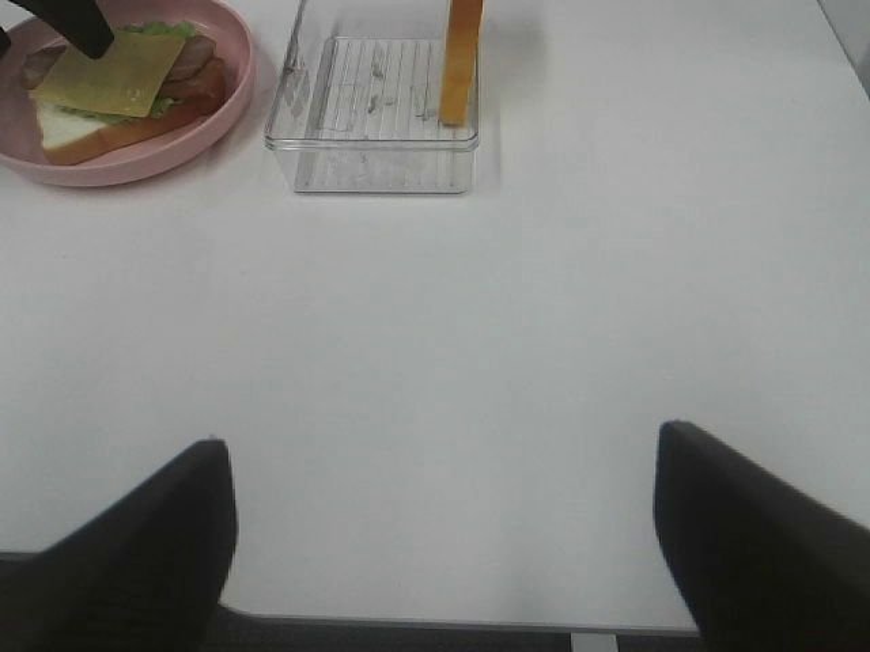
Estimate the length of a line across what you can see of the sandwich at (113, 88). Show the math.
True size: about 12.8 cm
Edges: (35, 114), (215, 55)
Size in pixels = sqrt((215 - 35)^2 + (114 - 55)^2) = 189 px
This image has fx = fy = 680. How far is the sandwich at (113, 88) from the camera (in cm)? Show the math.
Depth = focal length * true size / size in pixels = 680 * 12.8 / 189 = 46.1 cm
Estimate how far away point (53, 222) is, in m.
0.440
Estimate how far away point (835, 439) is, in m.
0.343
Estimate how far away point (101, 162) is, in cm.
46.5
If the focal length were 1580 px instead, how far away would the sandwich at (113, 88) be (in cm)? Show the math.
Depth = focal length * true size / size in pixels = 1580 * 12.8 / 189 = 107.0 cm
